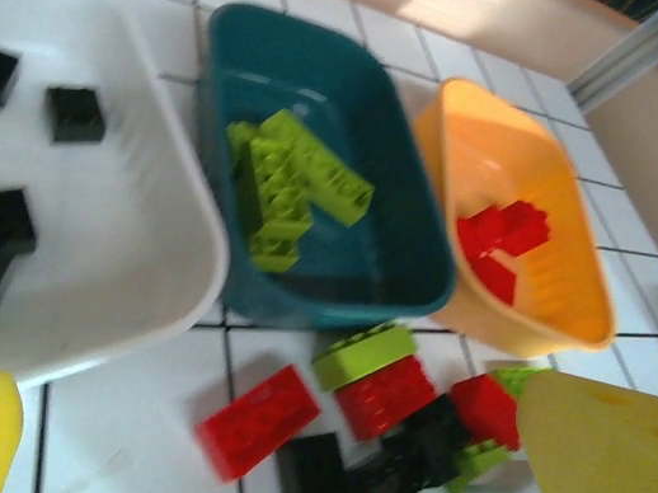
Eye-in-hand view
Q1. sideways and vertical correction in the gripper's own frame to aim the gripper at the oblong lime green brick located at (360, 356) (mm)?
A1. right: 57, down: 138

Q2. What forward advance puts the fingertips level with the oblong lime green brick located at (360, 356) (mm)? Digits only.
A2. 163

